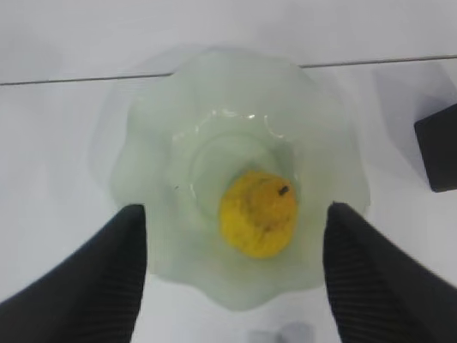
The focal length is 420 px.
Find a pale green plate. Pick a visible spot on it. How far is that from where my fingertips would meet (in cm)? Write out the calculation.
Where the fingertips would meet: pixel (235, 234), depth ≈ 12.0 cm
Pale green plate: pixel (236, 111), depth ≈ 41.2 cm
Ahead = object depth - fingertip depth = 41.2 - 12.0 = 29.2 cm
Right of the fingertips ≈ 0.6 cm
Down from the fingertips ≈ -4.3 cm
Straight-line distance = sqrt(ahead^2 + right^2 + down^2) = sqrt(29.2^2 + 0.6^2 + (-4.3)^2) = 29.5 cm
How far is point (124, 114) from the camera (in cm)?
40.9
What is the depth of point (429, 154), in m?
0.42
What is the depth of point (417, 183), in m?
0.42
